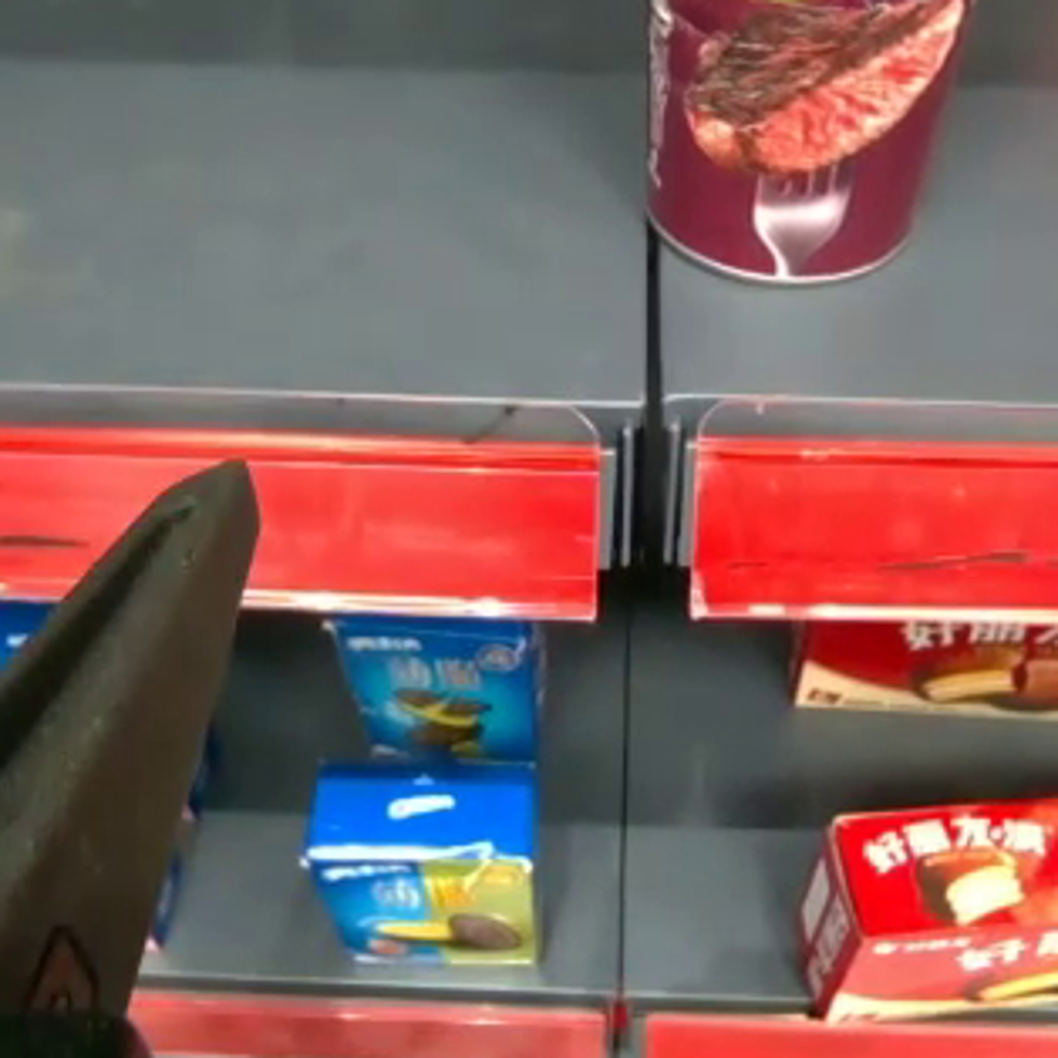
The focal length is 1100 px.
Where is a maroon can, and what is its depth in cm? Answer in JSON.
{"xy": [803, 15], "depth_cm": 20.4}
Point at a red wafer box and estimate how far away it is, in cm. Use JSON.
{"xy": [999, 904], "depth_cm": 44.0}
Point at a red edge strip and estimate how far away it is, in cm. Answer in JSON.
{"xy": [483, 1039], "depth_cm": 53.1}
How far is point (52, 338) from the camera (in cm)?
24.9
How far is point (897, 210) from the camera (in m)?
0.245
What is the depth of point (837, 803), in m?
0.582
